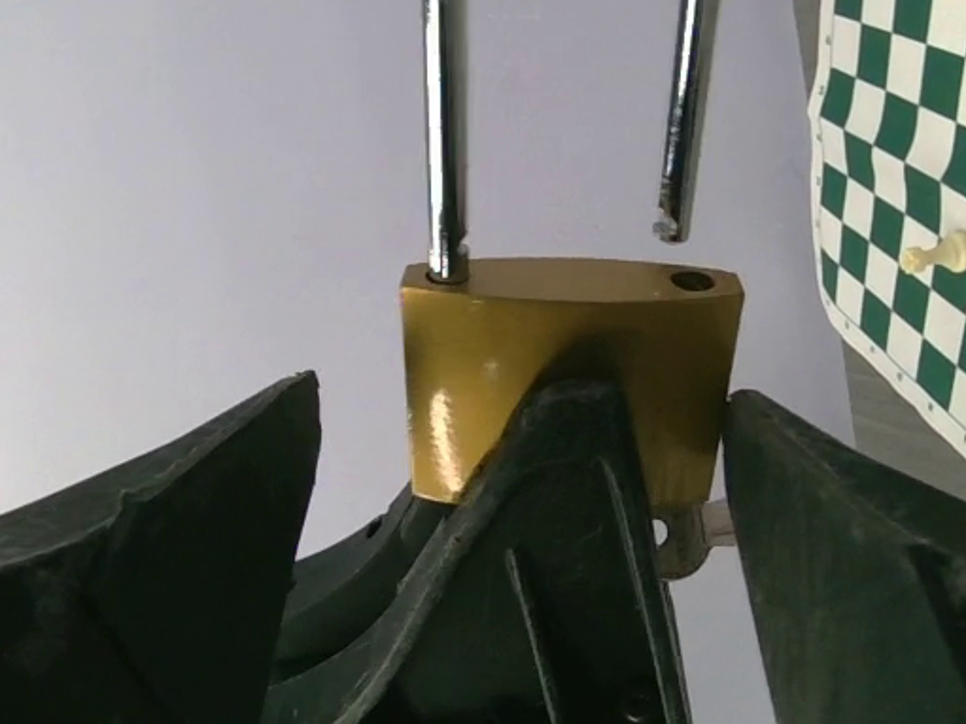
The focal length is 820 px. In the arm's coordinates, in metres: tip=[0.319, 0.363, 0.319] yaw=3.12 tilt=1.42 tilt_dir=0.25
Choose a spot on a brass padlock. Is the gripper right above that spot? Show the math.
Brass padlock: at (517, 322)
Going straight down, the gripper lands at: (513, 402)
Offset right in the picture ~ -0.005 m
Offset up in the picture ~ 0.026 m
Picture right, in the arm's axes = (cos(yaw), sin(yaw)) = (cos(3.12), sin(3.12)) = (-1.000, 0.022)
Picture up, in the arm's axes = (-sin(yaw), cos(yaw)) = (-0.022, -1.000)
Move = offset right * picture right + offset up * picture up = -0.005 * (-1.000, 0.022) + 0.026 * (-0.022, -1.000) = (0.004, -0.026) m
Goal = tip + move = (0.319, 0.363) + (0.004, -0.026) = (0.323, 0.337) m
Distance to move = sqrt(0.004**2 + (-0.026)**2) = 0.026 m
Lined up (within 0.02 m)? 0.026 >= 0.02, so no
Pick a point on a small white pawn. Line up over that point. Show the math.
Small white pawn: at (951, 256)
Going straight down, the gripper lands at: (513, 402)
Offset right in the picture ~ -0.139 m (as if seen from straight overhead; perspective puts the point's pixel right of the landing spot)
Offset up in the picture ~ -0.278 m (as if seen from straight overhead; perspective puts the point's pixel above the landing spot)
Picture right, in the arm's axes = (cos(yaw), sin(yaw)) = (cos(3.12), sin(3.12)) = (-1.000, 0.022)
Picture up, in the arm's axes = (-sin(yaw), cos(yaw)) = (-0.022, -1.000)
Move = offset right * picture right + offset up * picture up = -0.139 * (-1.000, 0.022) + (-0.278) * (-0.022, -1.000) = (0.145, 0.275) m
Goal = tip + move = (0.319, 0.363) + (0.145, 0.275) = (0.464, 0.638) m
Distance to move = sqrt(0.145**2 + 0.275**2) = 0.311 m
Lined up already (within 0.02 m)? 0.311 >= 0.02, so no
